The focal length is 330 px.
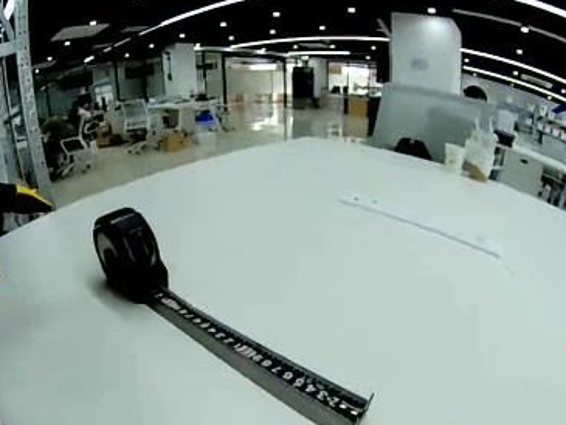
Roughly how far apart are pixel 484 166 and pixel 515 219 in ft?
0.977

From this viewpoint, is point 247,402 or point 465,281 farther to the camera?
point 465,281

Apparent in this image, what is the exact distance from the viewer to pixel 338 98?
5518mm

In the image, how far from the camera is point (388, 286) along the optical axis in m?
0.344

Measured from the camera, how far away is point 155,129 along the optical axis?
427.0 cm

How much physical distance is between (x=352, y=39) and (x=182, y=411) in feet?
19.796

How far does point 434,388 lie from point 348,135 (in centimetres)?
544.9

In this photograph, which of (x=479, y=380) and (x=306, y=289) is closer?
(x=479, y=380)

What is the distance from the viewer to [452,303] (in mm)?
320

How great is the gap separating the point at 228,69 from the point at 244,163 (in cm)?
494.3

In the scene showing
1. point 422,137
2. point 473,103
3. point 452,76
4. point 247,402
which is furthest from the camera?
point 452,76

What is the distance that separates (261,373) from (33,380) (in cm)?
19.5

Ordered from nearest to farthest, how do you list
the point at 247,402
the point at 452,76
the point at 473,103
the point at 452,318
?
the point at 247,402
the point at 452,318
the point at 473,103
the point at 452,76

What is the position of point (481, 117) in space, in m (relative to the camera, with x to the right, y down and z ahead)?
(0.684, -0.357, 0.953)

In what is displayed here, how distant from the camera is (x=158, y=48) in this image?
4.955 meters

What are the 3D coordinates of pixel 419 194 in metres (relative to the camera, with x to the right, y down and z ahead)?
(0.290, -0.047, 0.660)

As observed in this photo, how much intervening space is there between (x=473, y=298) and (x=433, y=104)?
0.967 metres

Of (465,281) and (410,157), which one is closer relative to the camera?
(465,281)

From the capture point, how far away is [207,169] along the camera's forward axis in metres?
0.762

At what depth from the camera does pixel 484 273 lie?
382 mm

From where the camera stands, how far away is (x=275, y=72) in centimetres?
517.8

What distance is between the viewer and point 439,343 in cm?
26.1

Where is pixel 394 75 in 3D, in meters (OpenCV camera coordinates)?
(1.782, -2.206, 4.668)
